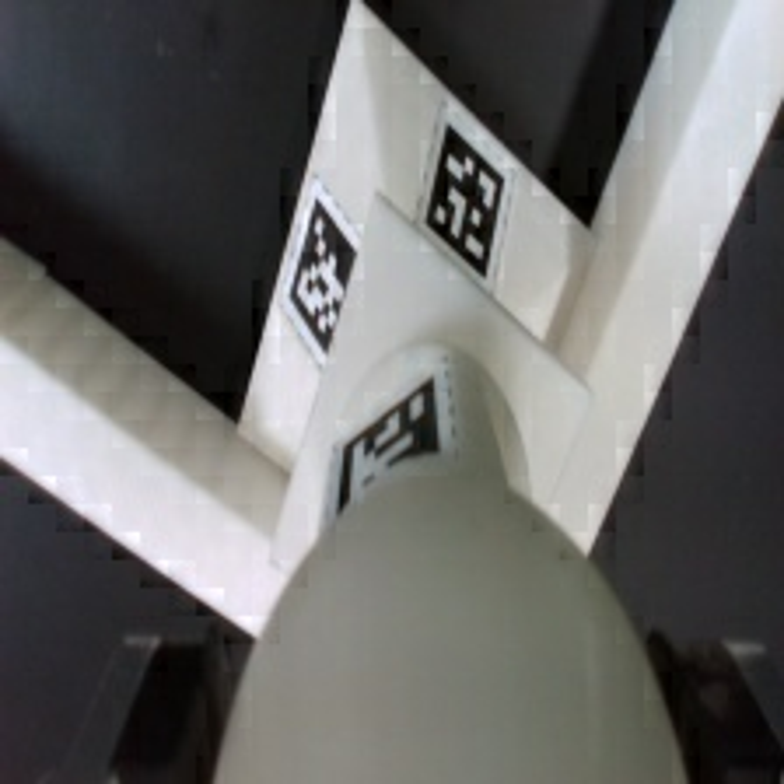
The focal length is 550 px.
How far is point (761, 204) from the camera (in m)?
0.183
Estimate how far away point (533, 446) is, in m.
0.126
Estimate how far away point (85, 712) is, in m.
0.207
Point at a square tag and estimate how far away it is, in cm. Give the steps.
Position in the image: (463, 204)
Endpoints: (427, 189), (506, 204)
Size in pixels = sqrt((506 - 427)^2 + (204 - 189)^2) = 80 px
True size ≈ 2.4 cm
Depth = focal length * true size / size in pixels = 550 * 2.4 / 80 = 16.5 cm
